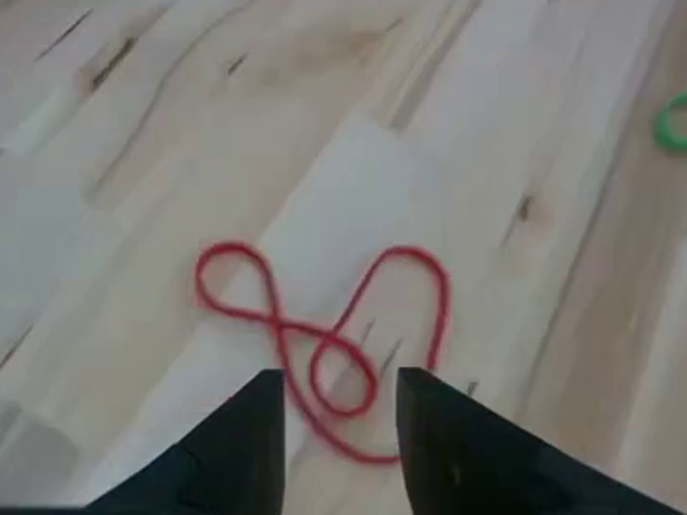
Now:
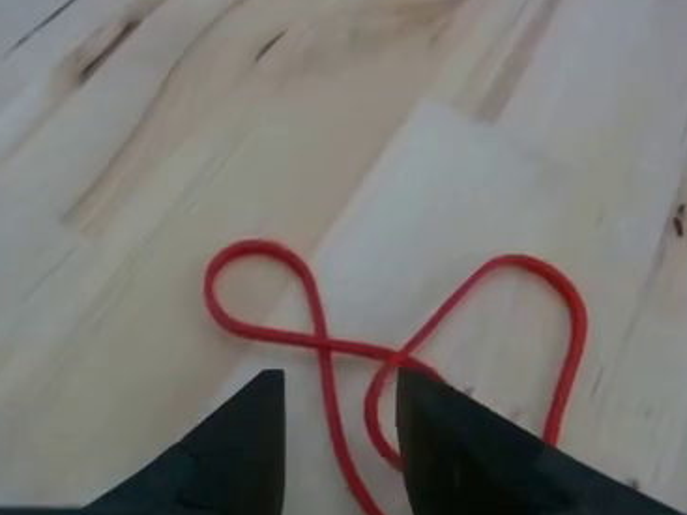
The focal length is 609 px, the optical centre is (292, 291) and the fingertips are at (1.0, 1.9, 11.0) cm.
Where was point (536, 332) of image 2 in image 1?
[417, 307]
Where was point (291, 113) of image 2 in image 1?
[252, 127]
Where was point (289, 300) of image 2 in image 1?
[254, 287]
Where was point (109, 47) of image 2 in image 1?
[114, 60]
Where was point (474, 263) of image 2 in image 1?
[377, 251]
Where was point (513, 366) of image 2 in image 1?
[402, 336]
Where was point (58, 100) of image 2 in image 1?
[77, 103]
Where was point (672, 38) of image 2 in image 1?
[537, 69]
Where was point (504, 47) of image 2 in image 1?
[412, 74]
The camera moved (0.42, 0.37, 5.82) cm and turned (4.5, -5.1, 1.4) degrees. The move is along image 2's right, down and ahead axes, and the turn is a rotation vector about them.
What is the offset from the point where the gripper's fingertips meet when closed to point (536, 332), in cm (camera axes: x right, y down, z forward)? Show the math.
Same point in image 1: (417, 307)
Lens distortion: small
Without the rotation = (417, 307) rotated by (-4.5, 5.1, -1.4) degrees = (476, 352)
Shift in x = 476 - 536 = -60 px
Pixels from centre = 476 - 292 = 184 px
Depth = (focal length × move right - pixels from centre × move ahead) / shift = (609 × 0.42 - 184 × 5.82) / (-60) = (255.78 - 1070.88) / (-60) = -815.1 / (-60) = 13.6 cm
Right of the camera = (x - centre x) × depth / focal length = (536 - 292) × 13.6 / 609 = 5.4 cm
Down from the camera = (y - centre y) × depth / focal length = (332 - 291) × 13.6 / 609 = 0.9 cm
From the fingertips = (right, down, depth) - fingertips = (5.4, 0.9, 13.6) - (1.0, 1.9, 11.0) = (4.4, -1.0, 2.6) cm
Between the fingers? no
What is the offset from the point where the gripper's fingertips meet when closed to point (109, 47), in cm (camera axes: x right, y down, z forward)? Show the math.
Same point in image 1: (114, 60)
Lens distortion: small
Without the rotation = (114, 60) rotated by (-4.5, 5.1, -1.4) degrees = (171, 121)
Shift in y = 121 - 47 = 74 px
Pixels from centre = 121 - 291 = -170 px
Depth = (focal length × move down - pixels from centre × move ahead) / shift = (609 × 0.37 - (-170) × 5.82) / 74 = (225.33 - (-989.4)) / 74 = 1214.73 / 74 = 16.4 cm
Right of the camera = (x - centre x) × depth / focal length = (109 - 292) × 16.4 / 609 = -4.9 cm
Down from the camera = (y - centre y) × depth / focal length = (47 - 291) × 16.4 / 609 = -6.6 cm
From the fingertips = (right, down, depth) - fingertips = (-4.9, -6.6, 16.4) - (1.0, 1.9, 11.0) = (-5.9, -8.5, 5.4) cm
Between the fingers? no
